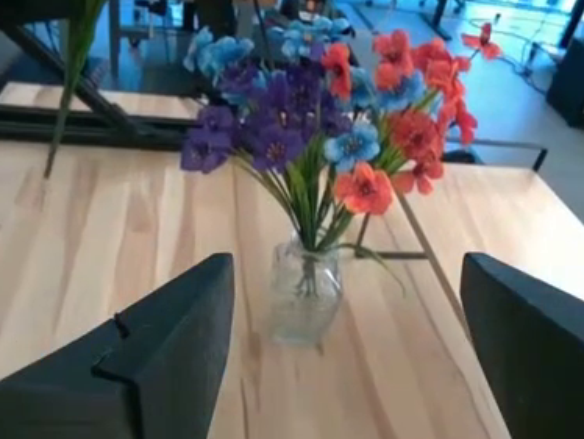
[request] Planning a pinch grasp: is the vase at 306,285 narrower than the 120 millimetres finger gap? Reply YES or NO.
[reply] YES
[request] Range to the vase at 306,285? A rough figure will do. Say it as you would aloud.
[reply] Four hundred seventy-one millimetres
